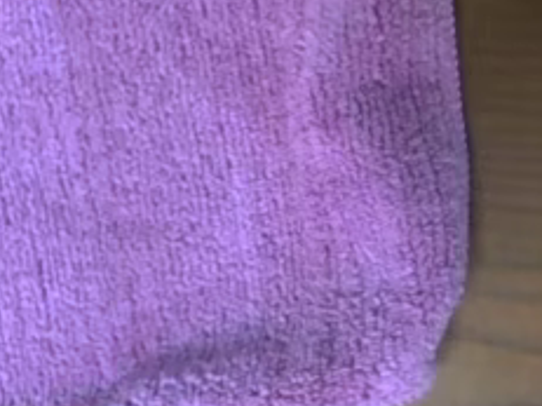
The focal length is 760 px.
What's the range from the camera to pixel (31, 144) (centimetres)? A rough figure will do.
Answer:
Approx. 23 cm
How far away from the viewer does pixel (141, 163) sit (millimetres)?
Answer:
Approx. 221 mm
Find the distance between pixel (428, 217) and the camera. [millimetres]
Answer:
Approx. 210 mm
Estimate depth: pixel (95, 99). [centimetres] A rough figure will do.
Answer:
Approx. 22 cm
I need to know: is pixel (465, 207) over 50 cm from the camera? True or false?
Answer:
False
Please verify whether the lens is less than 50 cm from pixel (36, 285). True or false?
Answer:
True
